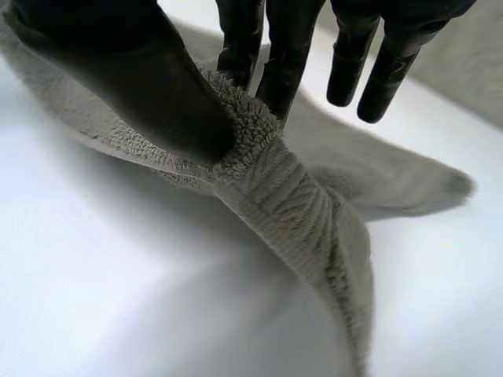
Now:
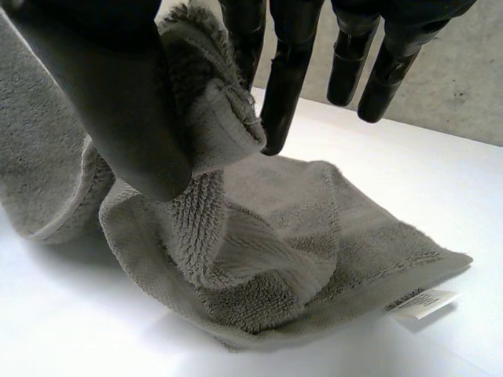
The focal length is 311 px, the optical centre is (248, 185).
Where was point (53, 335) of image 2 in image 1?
[26, 245]
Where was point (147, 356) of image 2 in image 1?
[108, 290]
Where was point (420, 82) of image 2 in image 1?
[486, 68]
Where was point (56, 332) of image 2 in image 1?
[30, 243]
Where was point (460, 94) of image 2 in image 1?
out of view
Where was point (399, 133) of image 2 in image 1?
[441, 119]
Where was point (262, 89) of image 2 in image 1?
hidden
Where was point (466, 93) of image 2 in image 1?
out of view
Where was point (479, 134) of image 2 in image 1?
out of view
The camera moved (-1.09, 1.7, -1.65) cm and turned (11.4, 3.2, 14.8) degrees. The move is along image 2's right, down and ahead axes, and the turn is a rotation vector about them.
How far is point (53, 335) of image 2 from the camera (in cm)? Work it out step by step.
Match in image 1: (26, 245)
Lens distortion: small
With the camera's turn undone = (26, 245) rotated by (-11.4, -3.2, -14.8) degrees = (13, 383)
Disparity in y = 383 − 335 = 48 px
Pixels from centre = 383 − 185 = 198 px
Depth = (focal length × move down − pixels from centre × move ahead) / disparity = (311 × 1.7 − 198 × (-1.65)) / 48 = (528.7 − (-326.7)) / 48 = 855.4 / 48 = 17.8 cm
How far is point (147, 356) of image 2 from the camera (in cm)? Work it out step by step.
Match in image 1: (108, 290)
Lens distortion: small
With the camera's turn undone = (108, 290) rotated by (-11.4, -3.2, -14.8) degrees = (115, 409)
Disparity in y = 409 − 356 = 53 px
Pixels from centre = 409 − 185 = 224 px
Depth = (focal length × move down − pixels from centre × move ahead) / disparity = (311 × 1.7 − 224 × (-1.65)) / 53 = (528.7 − (-369.6)) / 53 = 898.3 / 53 = 16.9 cm
